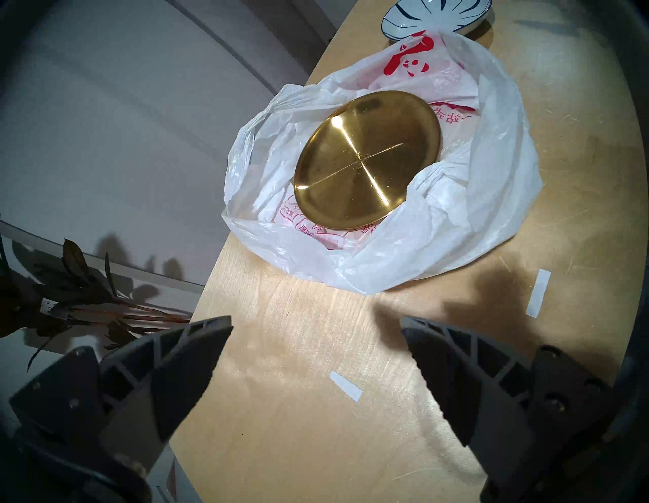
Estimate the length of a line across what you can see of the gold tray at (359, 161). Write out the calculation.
Real size ≈ 22.6 cm
Opposite edges: (315, 223), (414, 95)
Size in the image = √((414 − 315)² + (223 − 95)²) = 162 px
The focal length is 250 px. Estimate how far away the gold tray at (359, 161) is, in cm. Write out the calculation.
Depth = focal length × real size ÷ size in the image = 250 × 22.6 ÷ 162 = 34.9 cm
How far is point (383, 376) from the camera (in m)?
0.251
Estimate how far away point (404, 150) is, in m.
0.320
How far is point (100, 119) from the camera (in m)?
0.979
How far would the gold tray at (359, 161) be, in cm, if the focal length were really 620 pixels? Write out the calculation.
Depth = focal length × real size ÷ size in the image = 620 × 22.6 ÷ 162 = 86.5 cm
